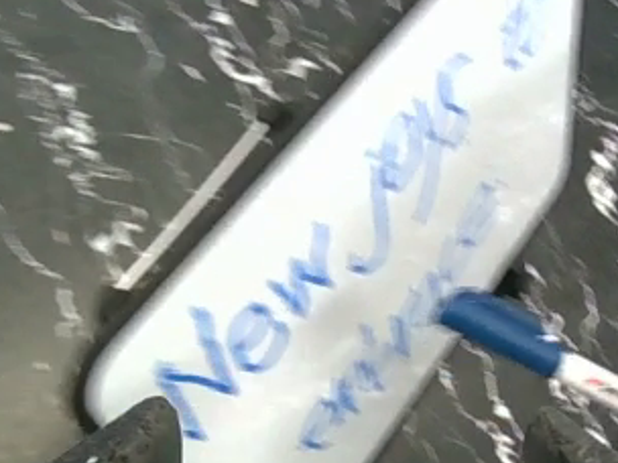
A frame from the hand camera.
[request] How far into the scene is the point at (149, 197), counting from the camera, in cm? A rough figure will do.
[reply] 45 centimetres
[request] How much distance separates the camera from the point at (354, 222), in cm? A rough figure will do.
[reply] 31 centimetres
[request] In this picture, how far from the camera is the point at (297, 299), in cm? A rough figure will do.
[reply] 29 centimetres
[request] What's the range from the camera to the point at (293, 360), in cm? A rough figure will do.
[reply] 31 centimetres
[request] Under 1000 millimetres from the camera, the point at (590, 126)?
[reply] yes
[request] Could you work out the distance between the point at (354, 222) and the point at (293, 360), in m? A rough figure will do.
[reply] 0.05 metres
